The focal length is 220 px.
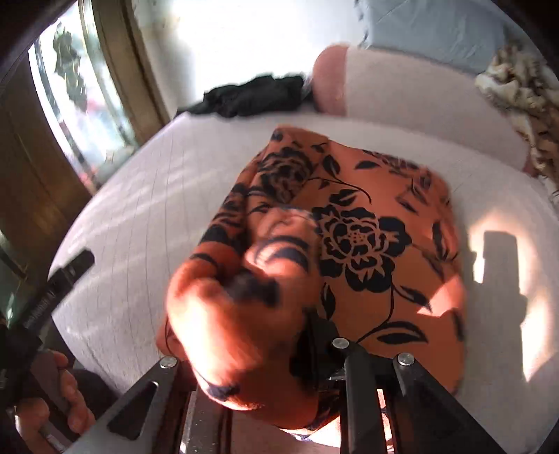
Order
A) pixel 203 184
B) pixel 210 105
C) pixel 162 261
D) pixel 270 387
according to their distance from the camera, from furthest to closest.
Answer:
pixel 210 105 → pixel 203 184 → pixel 162 261 → pixel 270 387

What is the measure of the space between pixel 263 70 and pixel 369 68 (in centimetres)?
53.1

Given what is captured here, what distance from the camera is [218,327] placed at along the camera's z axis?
0.065 m

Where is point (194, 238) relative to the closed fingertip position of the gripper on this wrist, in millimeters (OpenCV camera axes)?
(-112, -44, 126)

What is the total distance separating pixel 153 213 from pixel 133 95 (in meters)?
0.934

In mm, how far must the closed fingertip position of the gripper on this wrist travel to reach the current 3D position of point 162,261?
187

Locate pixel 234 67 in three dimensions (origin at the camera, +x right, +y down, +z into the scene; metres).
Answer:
(-0.220, -0.806, 0.712)

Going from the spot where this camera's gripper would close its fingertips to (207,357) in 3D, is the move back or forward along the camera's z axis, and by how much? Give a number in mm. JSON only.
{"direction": "back", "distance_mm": 68}

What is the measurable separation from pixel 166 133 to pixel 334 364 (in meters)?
0.724

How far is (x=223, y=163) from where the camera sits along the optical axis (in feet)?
1.184

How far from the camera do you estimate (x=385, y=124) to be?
0.428 m

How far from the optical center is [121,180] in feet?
1.386

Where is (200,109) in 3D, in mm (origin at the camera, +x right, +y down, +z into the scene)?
(-272, -444, 566)

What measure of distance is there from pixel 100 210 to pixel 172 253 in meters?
0.314

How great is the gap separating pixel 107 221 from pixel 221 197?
0.856ft

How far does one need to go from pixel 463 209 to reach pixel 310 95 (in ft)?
1.635

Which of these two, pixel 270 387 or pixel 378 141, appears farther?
pixel 378 141

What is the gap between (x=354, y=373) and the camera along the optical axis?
0.061m

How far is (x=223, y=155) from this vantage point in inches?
15.05

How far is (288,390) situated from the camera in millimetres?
69

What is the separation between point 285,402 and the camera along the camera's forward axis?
0.221 ft

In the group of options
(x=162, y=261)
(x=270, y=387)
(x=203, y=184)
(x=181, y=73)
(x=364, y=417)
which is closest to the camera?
(x=364, y=417)

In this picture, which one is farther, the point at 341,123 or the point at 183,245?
the point at 341,123

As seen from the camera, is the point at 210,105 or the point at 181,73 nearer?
the point at 210,105

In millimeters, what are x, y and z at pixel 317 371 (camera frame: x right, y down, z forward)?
(13, 46, 68)

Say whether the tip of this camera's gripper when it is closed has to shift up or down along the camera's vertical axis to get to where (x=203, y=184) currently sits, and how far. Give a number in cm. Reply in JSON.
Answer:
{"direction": "up", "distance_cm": 13.6}

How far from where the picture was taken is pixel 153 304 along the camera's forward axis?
20.2 centimetres
